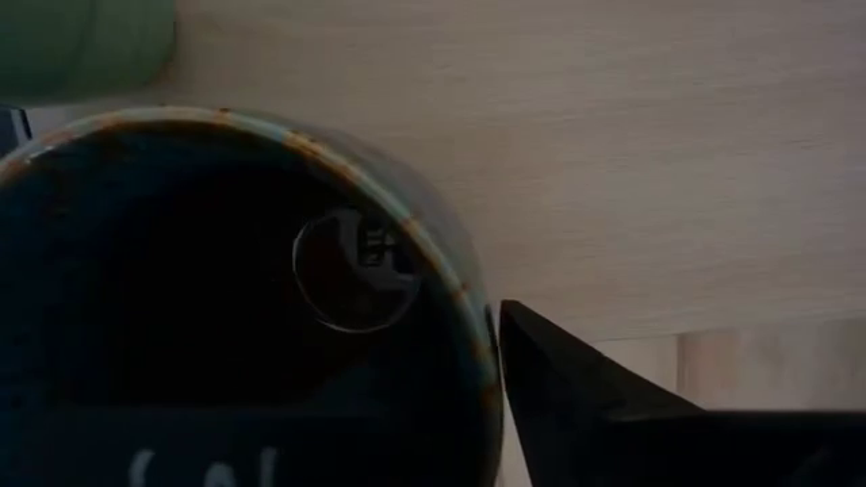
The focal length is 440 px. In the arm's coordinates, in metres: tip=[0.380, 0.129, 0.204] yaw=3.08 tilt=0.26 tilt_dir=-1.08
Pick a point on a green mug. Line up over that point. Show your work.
Green mug: pixel (85, 48)
Going straight down, the gripper lands at: (476, 324)
Error right in the image ~ -0.116 m
Error up in the image ~ 0.076 m
Image right, in the arm's axes = (cos(yaw), sin(yaw)) = (cos(3.08), sin(3.08)) = (-0.998, 0.062)
Image up, in the arm's axes = (-sin(yaw), cos(yaw)) = (-0.062, -0.998)
Move = error right * image right + error up * image up = -0.116 * (-0.998, 0.062) + 0.076 * (-0.062, -0.998) = (0.111, -0.083) m
New position = tip + move = (0.380, 0.129) + (0.111, -0.083) = (0.491, 0.046) m
Length of the move = sqrt(0.111**2 + (-0.083)**2) = 0.139 m
Already lined up (within 0.02 m)? 0.139 >= 0.02, so no
